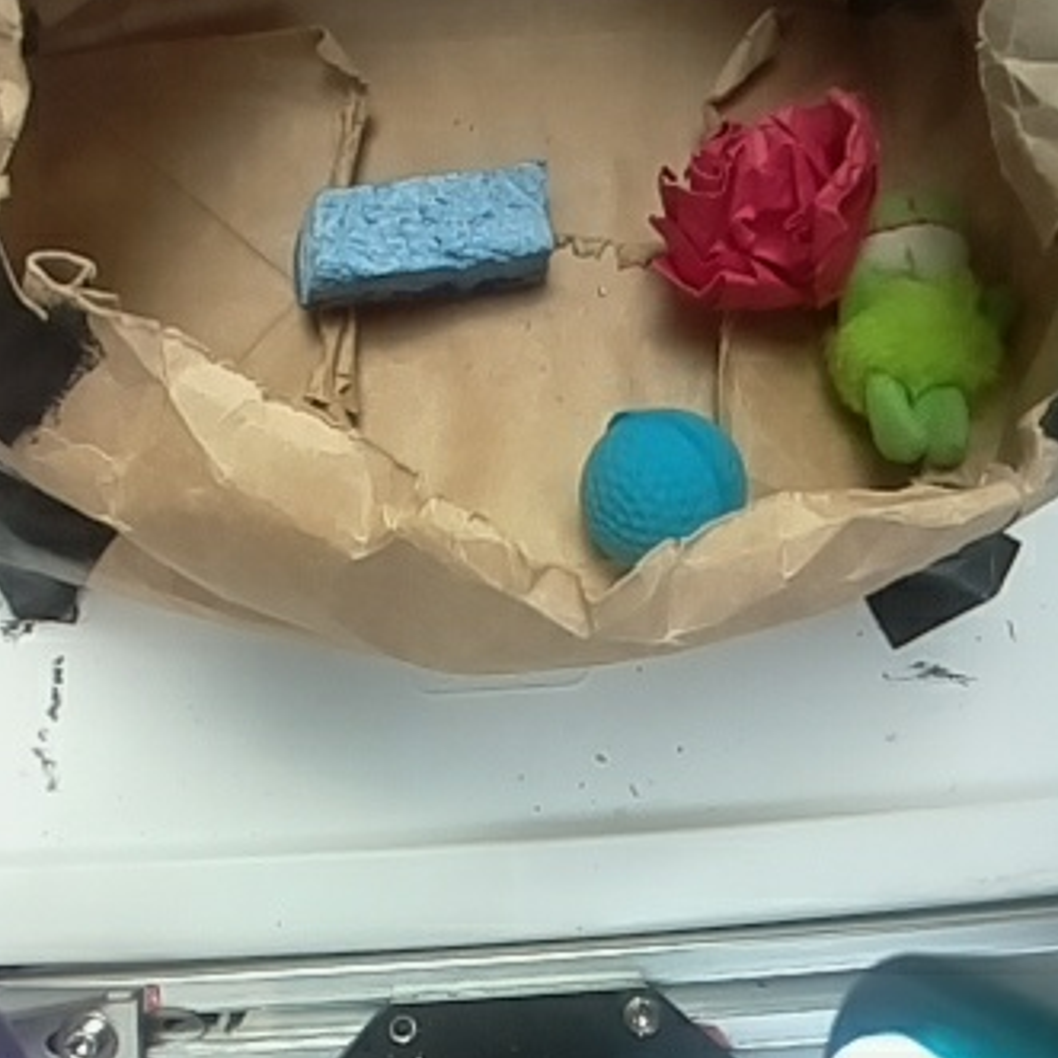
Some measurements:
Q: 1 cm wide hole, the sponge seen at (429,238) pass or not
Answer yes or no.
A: No
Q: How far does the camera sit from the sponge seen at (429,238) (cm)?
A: About 26.7 cm
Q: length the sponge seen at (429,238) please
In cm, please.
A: About 6.7 cm
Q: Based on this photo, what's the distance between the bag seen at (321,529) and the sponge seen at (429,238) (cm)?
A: About 13.7 cm
